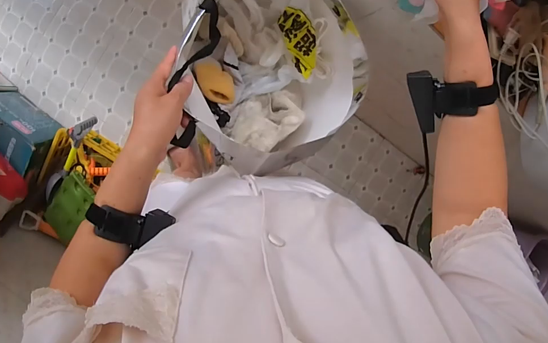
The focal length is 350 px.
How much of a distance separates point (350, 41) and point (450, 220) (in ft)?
1.322

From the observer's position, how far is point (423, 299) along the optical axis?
0.678 ft

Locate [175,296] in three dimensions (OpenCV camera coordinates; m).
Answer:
(-0.067, 0.085, 0.220)

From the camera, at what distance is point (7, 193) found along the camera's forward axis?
0.807m

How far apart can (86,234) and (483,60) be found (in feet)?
1.547

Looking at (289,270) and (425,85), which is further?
(425,85)

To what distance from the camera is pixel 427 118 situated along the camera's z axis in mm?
376

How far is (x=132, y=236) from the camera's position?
14.64 inches

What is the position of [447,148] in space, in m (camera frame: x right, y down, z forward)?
(0.194, -0.023, 0.356)

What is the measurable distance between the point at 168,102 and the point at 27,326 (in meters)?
0.297

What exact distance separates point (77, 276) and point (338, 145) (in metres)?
1.294

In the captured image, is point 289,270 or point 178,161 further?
point 178,161

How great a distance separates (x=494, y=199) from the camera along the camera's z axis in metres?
0.325

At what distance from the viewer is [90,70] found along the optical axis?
3.987 feet

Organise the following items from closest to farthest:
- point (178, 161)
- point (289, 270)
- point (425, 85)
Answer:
point (289, 270) < point (425, 85) < point (178, 161)

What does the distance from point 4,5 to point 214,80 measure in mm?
1313

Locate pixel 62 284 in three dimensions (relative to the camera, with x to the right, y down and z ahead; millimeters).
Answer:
(-230, 126, 316)

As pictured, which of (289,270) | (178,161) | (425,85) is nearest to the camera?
(289,270)

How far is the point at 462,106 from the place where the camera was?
331mm

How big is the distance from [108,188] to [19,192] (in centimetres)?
83.9

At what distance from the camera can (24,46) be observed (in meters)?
1.134

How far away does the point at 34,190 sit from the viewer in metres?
1.046
